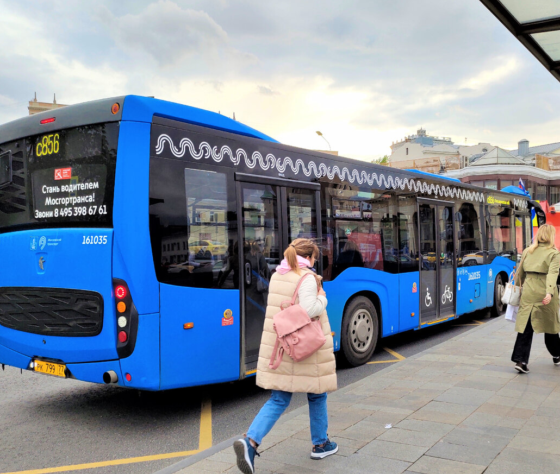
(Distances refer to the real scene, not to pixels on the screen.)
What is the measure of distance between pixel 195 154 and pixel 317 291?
7.17ft

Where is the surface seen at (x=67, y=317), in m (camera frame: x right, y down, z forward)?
(-2.00, 0.76, 5.13)

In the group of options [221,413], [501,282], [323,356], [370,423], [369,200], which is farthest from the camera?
[501,282]

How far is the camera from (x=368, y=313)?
781 cm

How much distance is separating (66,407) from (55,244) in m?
1.99

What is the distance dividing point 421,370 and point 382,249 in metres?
2.08

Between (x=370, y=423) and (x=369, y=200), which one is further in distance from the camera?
(x=369, y=200)

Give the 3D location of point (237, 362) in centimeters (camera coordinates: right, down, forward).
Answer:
(-44, 131, 562)

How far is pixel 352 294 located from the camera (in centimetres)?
747

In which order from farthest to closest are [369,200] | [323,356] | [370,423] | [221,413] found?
[369,200]
[221,413]
[370,423]
[323,356]

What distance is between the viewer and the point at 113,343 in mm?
4836

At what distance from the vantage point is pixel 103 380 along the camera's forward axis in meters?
4.91

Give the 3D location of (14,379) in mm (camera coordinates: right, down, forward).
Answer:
(-3498, 1878, 7203)

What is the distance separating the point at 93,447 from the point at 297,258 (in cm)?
260

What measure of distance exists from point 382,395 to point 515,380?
1.76 meters

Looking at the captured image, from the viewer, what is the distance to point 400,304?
8591mm

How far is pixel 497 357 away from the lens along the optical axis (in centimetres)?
746

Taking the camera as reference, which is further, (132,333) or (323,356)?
(132,333)

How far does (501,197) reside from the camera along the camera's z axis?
12.8 metres

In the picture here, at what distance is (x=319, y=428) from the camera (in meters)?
4.02

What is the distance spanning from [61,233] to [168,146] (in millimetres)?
1330

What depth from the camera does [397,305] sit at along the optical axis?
8.49 meters

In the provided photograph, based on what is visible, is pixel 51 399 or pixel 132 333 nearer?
pixel 132 333
